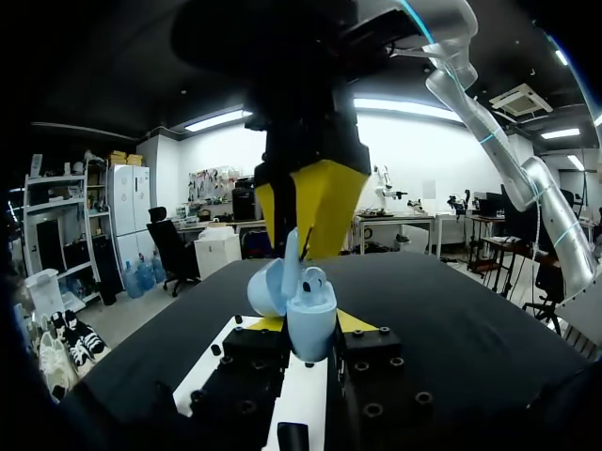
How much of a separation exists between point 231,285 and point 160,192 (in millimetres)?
3497

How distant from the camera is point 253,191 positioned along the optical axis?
2.581m

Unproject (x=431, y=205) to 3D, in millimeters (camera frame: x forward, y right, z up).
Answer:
(2344, 1578, 426)

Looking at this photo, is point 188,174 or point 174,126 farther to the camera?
point 188,174

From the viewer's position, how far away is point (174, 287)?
199.5 centimetres

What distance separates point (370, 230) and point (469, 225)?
6.924 ft

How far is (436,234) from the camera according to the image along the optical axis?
268.4cm

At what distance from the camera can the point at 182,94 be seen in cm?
229.4

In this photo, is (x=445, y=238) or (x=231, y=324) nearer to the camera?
(x=231, y=324)

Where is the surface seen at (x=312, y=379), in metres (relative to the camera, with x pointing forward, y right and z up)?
(0.170, -0.002, -0.150)

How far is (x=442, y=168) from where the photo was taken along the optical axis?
2836 millimetres

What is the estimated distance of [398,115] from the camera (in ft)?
9.137

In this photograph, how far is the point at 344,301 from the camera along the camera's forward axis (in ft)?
1.176

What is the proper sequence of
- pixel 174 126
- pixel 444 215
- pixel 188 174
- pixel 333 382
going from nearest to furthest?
1. pixel 333 382
2. pixel 444 215
3. pixel 174 126
4. pixel 188 174

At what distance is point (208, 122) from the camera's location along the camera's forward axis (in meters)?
2.572

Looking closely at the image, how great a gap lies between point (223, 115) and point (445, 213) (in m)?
3.669

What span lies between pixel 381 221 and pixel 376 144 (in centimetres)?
157.0

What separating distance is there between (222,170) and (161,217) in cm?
161.6

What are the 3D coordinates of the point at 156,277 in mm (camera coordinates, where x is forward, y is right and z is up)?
(2227, -2363, -613)

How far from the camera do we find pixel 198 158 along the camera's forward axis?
308.5 cm

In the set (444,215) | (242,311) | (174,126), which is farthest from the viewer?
(174,126)

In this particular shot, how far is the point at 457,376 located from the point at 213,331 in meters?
0.345

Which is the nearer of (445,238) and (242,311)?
(242,311)
